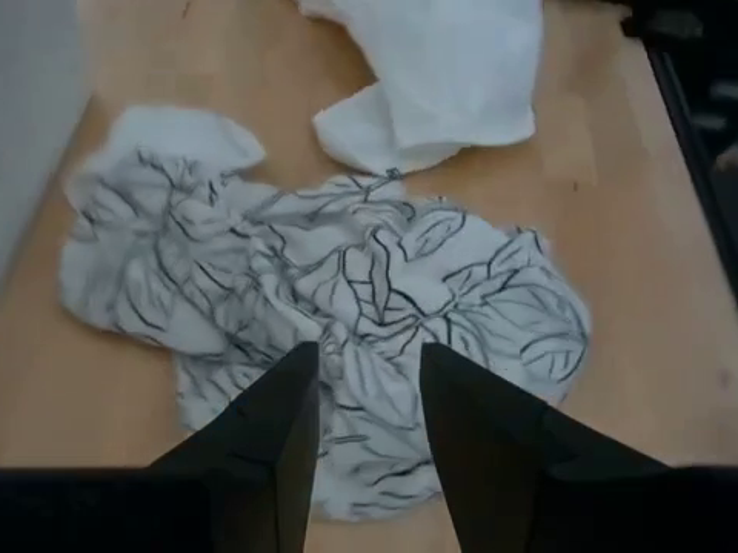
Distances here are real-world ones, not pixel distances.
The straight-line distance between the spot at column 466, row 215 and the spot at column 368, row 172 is 108 mm.
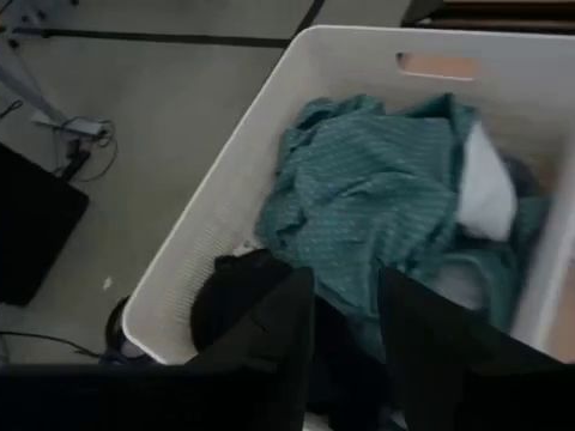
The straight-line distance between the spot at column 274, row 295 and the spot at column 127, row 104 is 2623 mm.
